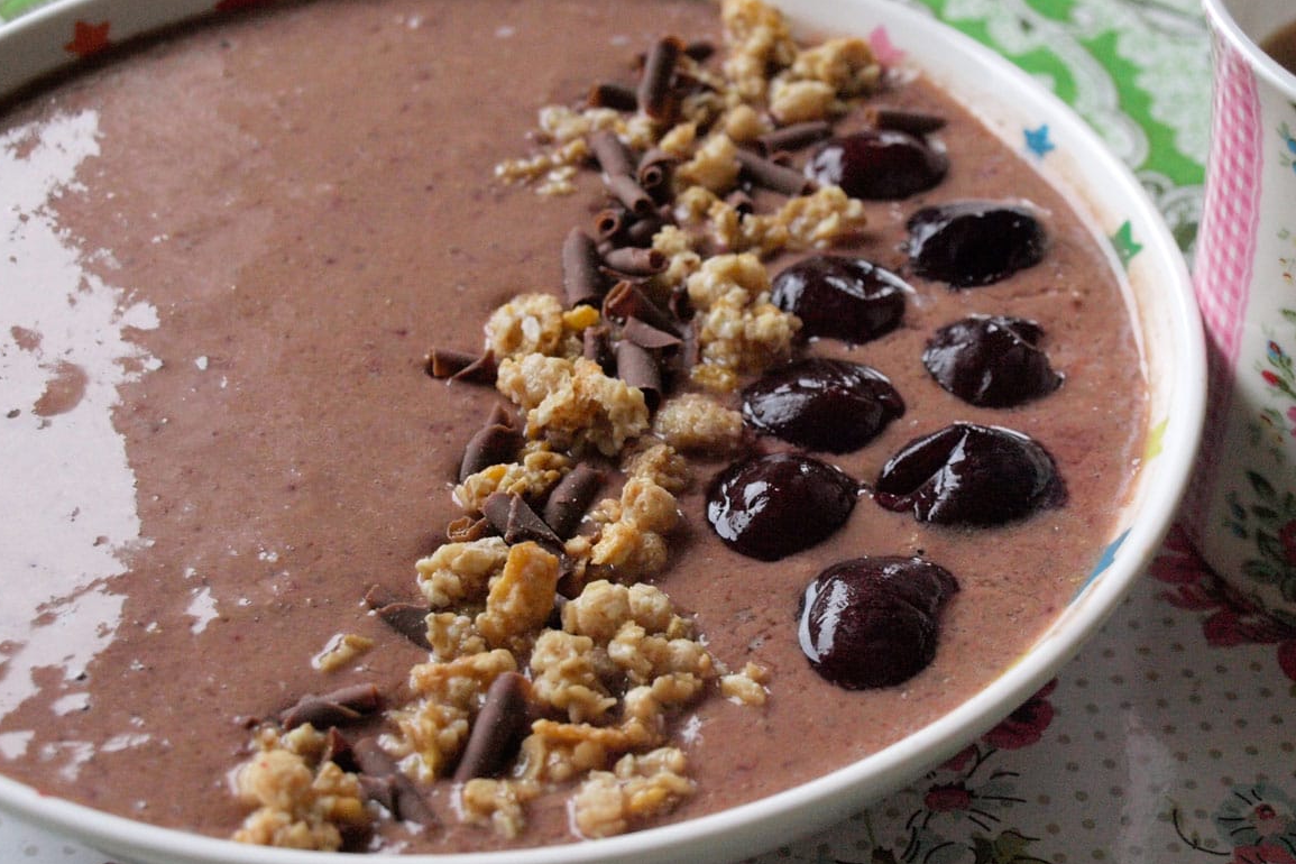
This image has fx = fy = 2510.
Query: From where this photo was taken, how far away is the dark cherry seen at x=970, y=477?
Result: 291 millimeters
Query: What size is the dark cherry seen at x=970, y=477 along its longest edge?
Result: 22 millimeters
